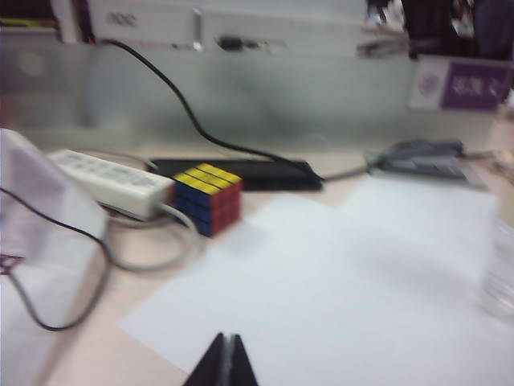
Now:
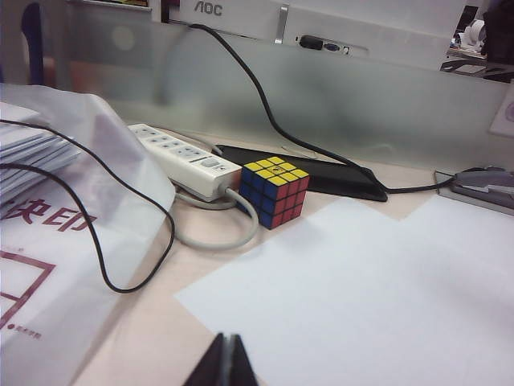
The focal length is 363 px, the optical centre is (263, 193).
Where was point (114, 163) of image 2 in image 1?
[35, 198]
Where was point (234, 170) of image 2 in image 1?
[166, 185]
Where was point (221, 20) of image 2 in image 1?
[138, 31]
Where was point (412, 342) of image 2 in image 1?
[352, 321]
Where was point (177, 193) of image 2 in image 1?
[111, 217]
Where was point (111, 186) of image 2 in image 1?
[35, 222]
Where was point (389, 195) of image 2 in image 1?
[324, 184]
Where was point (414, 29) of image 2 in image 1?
[327, 19]
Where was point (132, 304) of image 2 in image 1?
[72, 340]
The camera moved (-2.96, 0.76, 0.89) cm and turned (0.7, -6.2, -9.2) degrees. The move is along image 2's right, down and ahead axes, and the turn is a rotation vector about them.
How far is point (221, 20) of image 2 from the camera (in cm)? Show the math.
In image 1: (138, 31)
Lens distortion: small
Without the rotation = (138, 31) rotated by (-0.7, 6.2, 9.2) degrees = (207, 26)
Parallax in x = 207 - 221 = -14 px
Pixels from centre = 207 - 263 = -56 px
Depth = (focal length * move right - pixels from centre * move ahead) / parallax = (363 * (-2.96) - (-56) * 0.89) / (-14) = (-1074.48 - (-49.84)) / (-14) = -1024.64 / (-14) = 73.2 cm
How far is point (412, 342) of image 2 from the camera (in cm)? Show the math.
In image 1: (352, 321)
Lens distortion: small
Without the rotation = (352, 321) rotated by (-0.7, 6.2, 9.2) degrees = (372, 346)
Parallax in x = 372 - 412 = -40 px
Pixels from centre = 372 - 263 = 109 px
Depth = (focal length * move right - pixels from centre * move ahead) / parallax = (363 * (-2.96) - 109 * 0.89) / (-40) = (-1074.48 - 97.01) / (-40) = -1171.49 / (-40) = 29.3 cm
